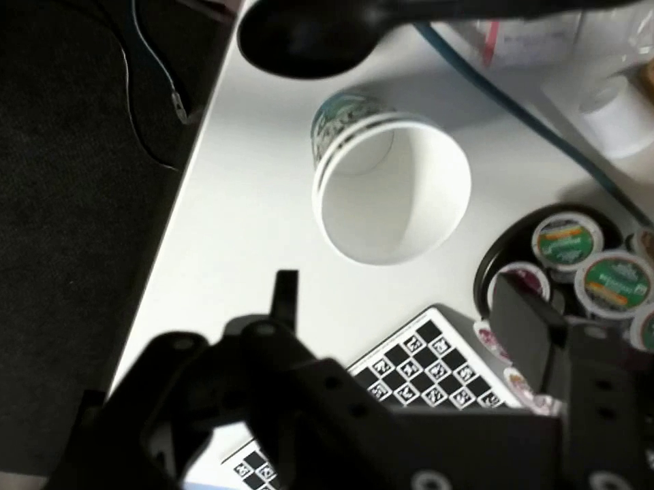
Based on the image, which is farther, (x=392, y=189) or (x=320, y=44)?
(x=392, y=189)

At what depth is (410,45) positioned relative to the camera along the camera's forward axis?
362 mm

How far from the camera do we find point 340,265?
452 millimetres

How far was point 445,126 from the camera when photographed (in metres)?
0.400

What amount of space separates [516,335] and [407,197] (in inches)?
7.74

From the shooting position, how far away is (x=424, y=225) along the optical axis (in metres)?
0.316

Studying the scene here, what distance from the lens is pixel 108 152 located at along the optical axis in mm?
1175

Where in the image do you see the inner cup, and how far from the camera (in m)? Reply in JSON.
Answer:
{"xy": [396, 194], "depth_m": 0.351}

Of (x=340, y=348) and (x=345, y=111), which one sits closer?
(x=345, y=111)

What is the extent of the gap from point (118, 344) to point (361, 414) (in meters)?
1.525

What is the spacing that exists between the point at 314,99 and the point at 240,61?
0.194 feet

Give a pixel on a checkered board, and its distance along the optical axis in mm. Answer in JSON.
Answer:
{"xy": [430, 368], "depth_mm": 508}

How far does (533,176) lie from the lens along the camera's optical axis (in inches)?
17.12

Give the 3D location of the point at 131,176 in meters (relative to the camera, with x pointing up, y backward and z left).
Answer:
(0.169, -1.212, 0.482)

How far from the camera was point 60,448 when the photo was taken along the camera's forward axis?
162.4 cm

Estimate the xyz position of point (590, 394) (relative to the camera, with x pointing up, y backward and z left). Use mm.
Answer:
(-28, -95, -48)

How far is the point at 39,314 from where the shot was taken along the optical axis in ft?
4.470

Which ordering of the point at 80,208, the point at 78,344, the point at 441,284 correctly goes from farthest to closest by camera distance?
the point at 78,344 > the point at 80,208 > the point at 441,284

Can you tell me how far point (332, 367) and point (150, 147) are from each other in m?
1.190
